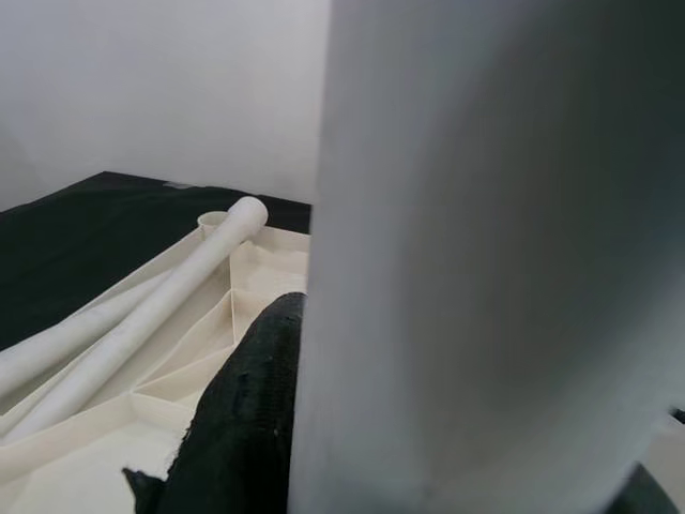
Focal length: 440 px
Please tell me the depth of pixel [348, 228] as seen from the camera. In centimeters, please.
I'd estimate 6.7 centimeters.
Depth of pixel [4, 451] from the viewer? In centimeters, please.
28.8 centimeters.
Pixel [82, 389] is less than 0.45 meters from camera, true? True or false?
true
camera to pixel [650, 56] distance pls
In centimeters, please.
4.7 centimeters or so.
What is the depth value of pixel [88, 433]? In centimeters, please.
31.0 centimeters.
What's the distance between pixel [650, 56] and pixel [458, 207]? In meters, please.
The distance is about 0.026 meters.
